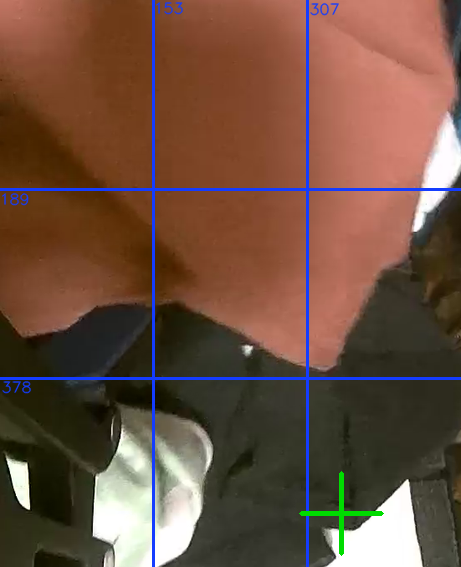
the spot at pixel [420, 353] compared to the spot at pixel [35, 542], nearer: the spot at pixel [35, 542]
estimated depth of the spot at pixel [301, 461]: 27.3 cm
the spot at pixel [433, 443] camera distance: 29.9 cm
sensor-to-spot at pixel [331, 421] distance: 28.3 cm
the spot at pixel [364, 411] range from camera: 29.0 cm
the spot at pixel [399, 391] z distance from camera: 29.9 cm
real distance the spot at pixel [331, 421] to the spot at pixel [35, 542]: 22.5 cm
